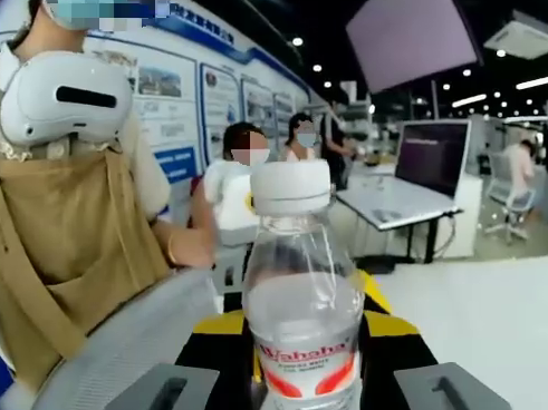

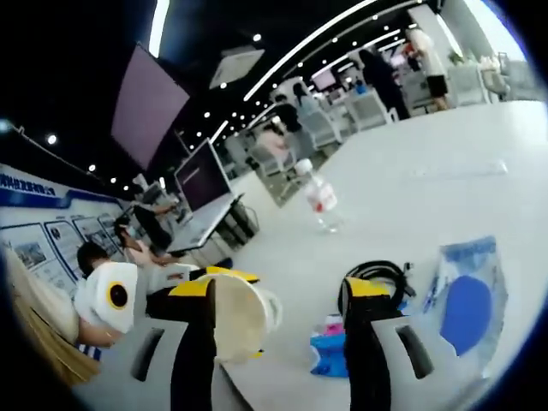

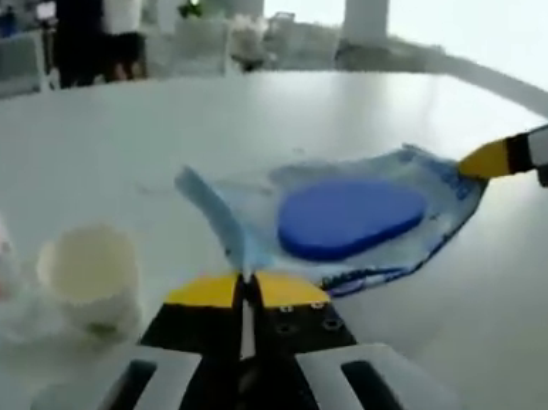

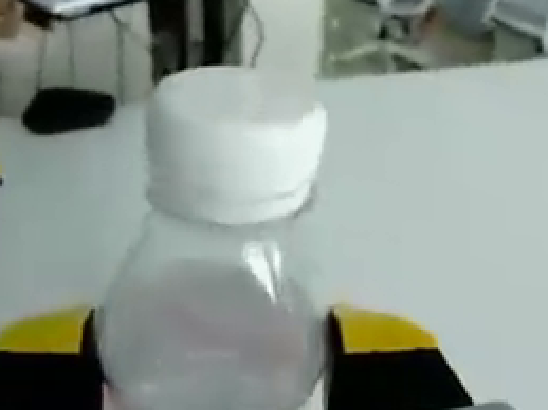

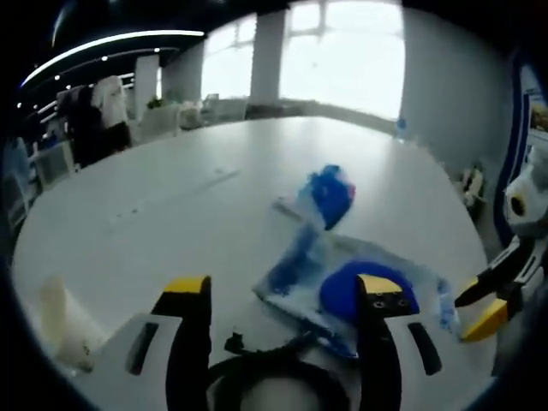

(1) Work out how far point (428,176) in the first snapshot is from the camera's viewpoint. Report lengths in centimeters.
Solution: 59.6 centimeters.
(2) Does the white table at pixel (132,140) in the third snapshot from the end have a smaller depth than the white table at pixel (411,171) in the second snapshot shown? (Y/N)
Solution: N.
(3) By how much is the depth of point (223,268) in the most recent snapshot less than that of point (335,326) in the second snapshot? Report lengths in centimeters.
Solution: 3.4 centimeters.
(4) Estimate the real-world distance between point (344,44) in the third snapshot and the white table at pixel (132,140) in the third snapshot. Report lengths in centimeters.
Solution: 246.3 centimeters.
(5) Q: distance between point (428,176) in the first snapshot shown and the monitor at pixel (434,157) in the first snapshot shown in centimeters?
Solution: 6.1 centimeters.
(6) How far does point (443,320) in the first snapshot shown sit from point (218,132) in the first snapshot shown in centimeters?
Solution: 217.4 centimeters.
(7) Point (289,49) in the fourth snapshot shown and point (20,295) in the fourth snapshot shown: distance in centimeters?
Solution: 182.0 centimeters.
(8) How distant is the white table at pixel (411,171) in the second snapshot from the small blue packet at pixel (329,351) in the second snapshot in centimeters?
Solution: 45.5 centimeters.
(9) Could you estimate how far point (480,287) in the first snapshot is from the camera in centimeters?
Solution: 35.6 centimeters.
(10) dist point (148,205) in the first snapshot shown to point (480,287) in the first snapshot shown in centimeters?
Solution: 68.2 centimeters.
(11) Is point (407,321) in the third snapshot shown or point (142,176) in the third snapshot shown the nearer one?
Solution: Point (407,321) in the third snapshot shown.
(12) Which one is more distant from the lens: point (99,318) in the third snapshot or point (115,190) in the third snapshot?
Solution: Point (115,190) in the third snapshot.
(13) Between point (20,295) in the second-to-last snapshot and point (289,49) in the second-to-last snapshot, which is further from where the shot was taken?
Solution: Point (289,49) in the second-to-last snapshot.
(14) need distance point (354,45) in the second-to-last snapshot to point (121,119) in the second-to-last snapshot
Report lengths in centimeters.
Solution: 248.5 centimeters.
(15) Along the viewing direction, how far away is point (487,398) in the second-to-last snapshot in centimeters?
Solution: 20.6 centimeters.
